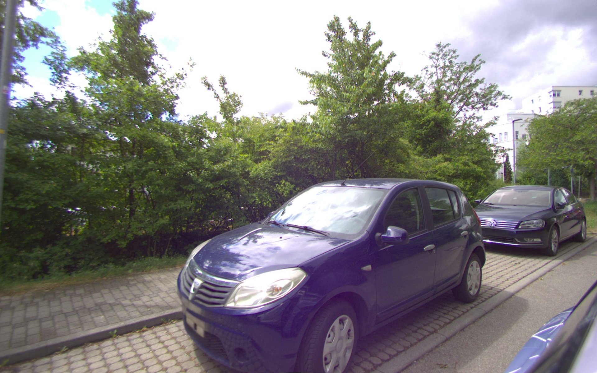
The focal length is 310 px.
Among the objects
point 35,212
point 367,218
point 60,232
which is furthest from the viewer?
point 60,232

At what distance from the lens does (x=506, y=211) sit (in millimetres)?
6615

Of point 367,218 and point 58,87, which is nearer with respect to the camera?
point 367,218

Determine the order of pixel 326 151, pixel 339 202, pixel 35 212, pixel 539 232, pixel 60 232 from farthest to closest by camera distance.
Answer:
pixel 326 151
pixel 60 232
pixel 539 232
pixel 35 212
pixel 339 202

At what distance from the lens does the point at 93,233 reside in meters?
7.01

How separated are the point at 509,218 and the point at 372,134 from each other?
4448 millimetres

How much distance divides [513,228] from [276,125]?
20.8 ft

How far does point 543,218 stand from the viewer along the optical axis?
6.40m

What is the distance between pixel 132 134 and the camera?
5.73 m

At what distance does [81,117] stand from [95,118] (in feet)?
1.33

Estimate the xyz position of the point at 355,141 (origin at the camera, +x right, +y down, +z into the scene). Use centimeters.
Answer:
(199, -131, 1001)

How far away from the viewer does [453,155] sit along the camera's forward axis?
15.4 m

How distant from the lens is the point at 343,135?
8297 mm

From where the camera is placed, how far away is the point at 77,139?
244 inches

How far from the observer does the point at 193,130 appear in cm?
803

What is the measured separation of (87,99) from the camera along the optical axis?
235 inches

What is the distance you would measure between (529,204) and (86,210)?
957 centimetres

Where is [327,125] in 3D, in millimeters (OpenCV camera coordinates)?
(938, -1579, 8775)

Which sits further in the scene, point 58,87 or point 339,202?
point 58,87

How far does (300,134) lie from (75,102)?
5983mm

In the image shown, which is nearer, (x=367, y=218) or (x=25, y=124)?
(x=367, y=218)

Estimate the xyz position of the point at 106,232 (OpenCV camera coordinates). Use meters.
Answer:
(-3.84, 0.97, 6.30)

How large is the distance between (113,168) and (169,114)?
244 cm
